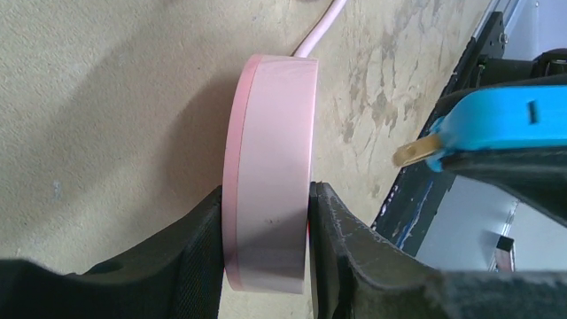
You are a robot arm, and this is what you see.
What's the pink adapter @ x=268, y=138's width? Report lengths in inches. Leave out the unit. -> 1.1
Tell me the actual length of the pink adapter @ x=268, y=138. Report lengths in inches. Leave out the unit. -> 3.3
